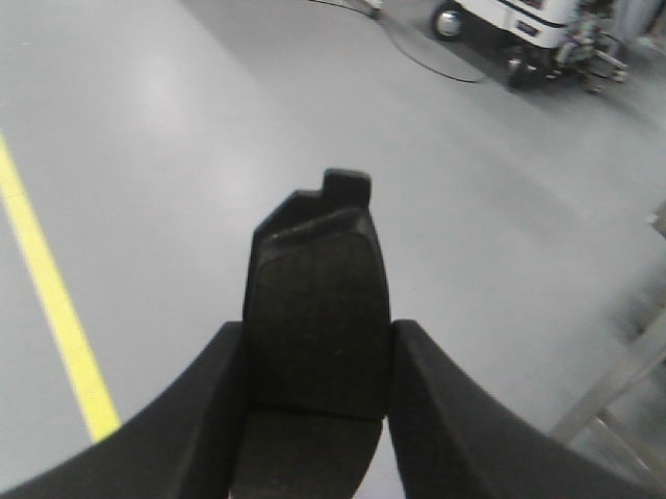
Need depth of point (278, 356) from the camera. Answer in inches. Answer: 4.5
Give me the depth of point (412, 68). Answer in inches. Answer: 96.0
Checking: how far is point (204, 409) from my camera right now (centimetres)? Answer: 8.2
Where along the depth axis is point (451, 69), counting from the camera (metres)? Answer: 2.474
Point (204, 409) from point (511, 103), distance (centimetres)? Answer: 247.3
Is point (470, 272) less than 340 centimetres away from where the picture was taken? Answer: Yes.
